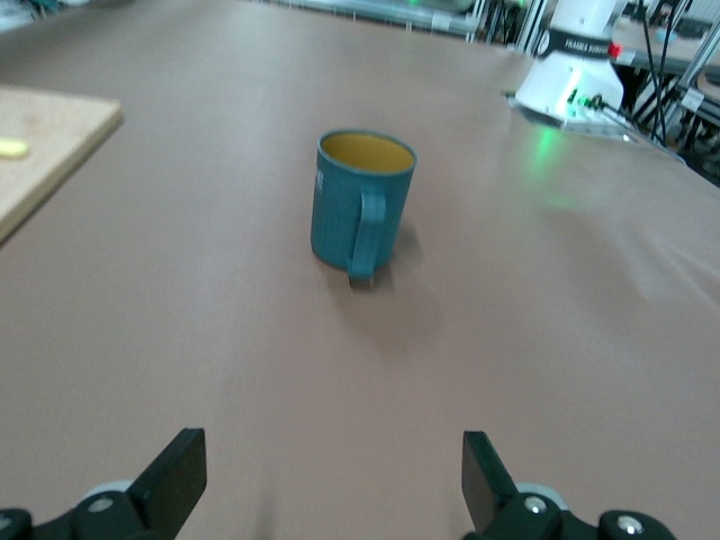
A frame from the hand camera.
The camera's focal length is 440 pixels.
Q1. So how long's the cup located at (374, 210)? No need to be exact. Use a full sentence.
A1. At its longest, the cup located at (374, 210) measures roughly 12 cm.

Q2. What's the actual width across the cup located at (374, 210)? No need to be exact. Use a full sentence.
A2. The cup located at (374, 210) has a width of 7 cm.

Q3. Depth to the cup located at (374, 210), please. No need to be exact. Use a full sentence.
A3. The camera sees the cup located at (374, 210) at a depth of 32 cm.

